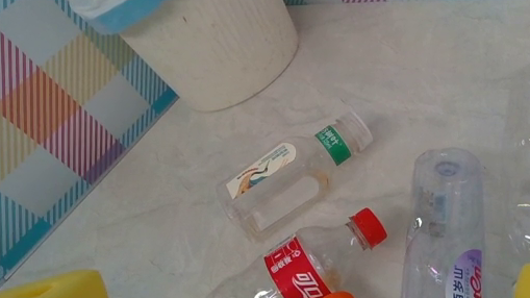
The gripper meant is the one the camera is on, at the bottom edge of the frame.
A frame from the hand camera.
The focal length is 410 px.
Which way is the purple label near [468, 297], left or right of the gripper jaws? Tell me briefly.
Answer:
Right.
How far from the camera would you say the purple label near [468, 297] is? Answer in a sentence.
Answer:
The camera is 24.8 cm from the purple label near [468, 297].
